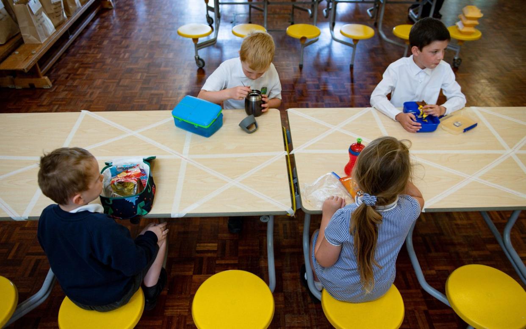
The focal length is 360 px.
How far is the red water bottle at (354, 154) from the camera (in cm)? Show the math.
Edges: (361, 138), (344, 172)
Actual size ≈ 16.2 cm
Size in the image = √((361 − 344)² + (172 − 138)²) = 38 px
Depth = focal length × actual size / size in the image = 360 × 16.2 / 38 = 153.5 cm
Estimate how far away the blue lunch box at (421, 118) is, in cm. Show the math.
Edges: (405, 101), (433, 131)
Actual size ≈ 20.5 cm
Size in the image = √((433 − 405)² + (131 − 101)²) = 41 px
Depth = focal length × actual size / size in the image = 360 × 20.5 / 41 = 180.0 cm
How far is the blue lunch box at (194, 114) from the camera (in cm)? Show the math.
Edges: (174, 108), (222, 125)
Actual size ≈ 24.5 cm
Size in the image = √((222 − 174)² + (125 − 108)²) = 51 px
Depth = focal length × actual size / size in the image = 360 × 24.5 / 51 = 172.9 cm
